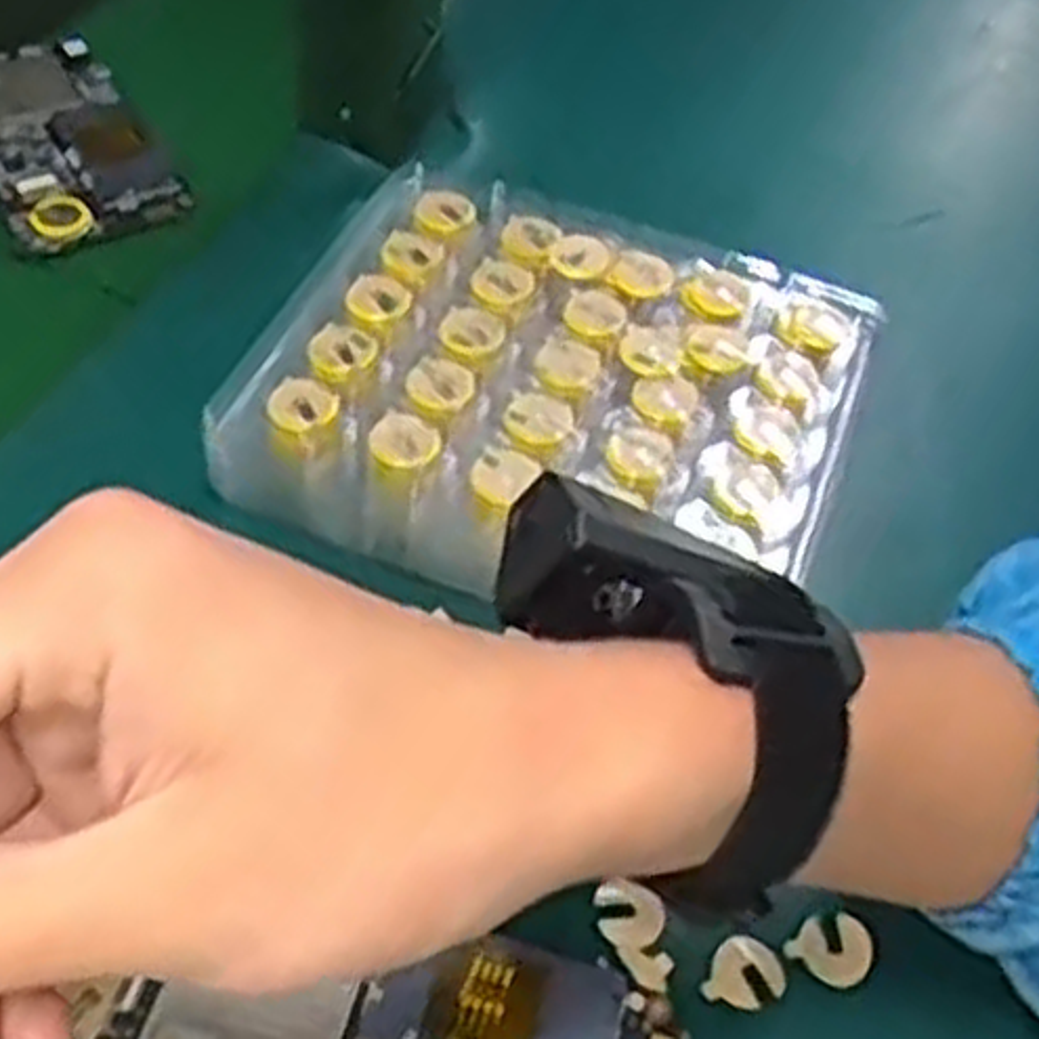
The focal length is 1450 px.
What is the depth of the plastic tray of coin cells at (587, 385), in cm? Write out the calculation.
Edges: (217, 389), (808, 566)
Physical size ≈ 18.9 cm
Size in the image = √((808 - 217)² + (566 - 389)²) = 617 px
Depth = focal length · physical size / size in the image = 1450 · 18.9 / 617 = 44.4 cm
